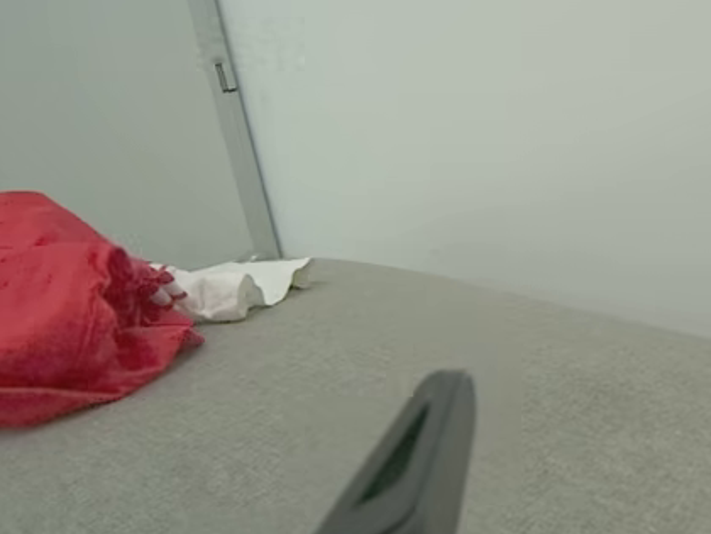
Q: What's the camera depth reading for the garment near column 5, row 314?
A: 18.6 in
Q: Please tell me the depth of point column 623, row 231 as seen from the camera.
A: 26.5 in
Q: What is the depth value of point column 102, row 395?
A: 18.6 in
Q: Give the depth of point column 527, row 528 relative to the camera.
A: 11.7 in
